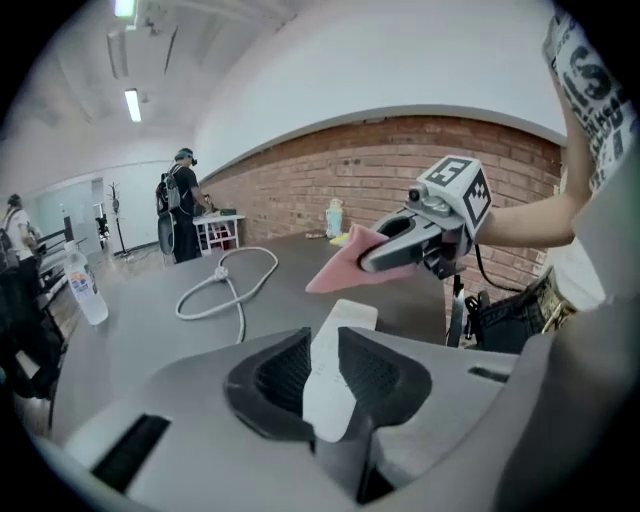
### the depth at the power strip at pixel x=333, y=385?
About 150 millimetres.

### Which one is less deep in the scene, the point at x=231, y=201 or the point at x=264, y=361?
The point at x=264, y=361 sits closer.

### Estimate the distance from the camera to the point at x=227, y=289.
Approximately 369 millimetres.

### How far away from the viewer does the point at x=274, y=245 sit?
Roughly 730 millimetres from the viewpoint.

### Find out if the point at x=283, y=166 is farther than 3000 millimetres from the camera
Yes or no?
no

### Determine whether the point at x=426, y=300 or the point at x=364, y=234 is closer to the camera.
It looks like the point at x=364, y=234 is nearer.

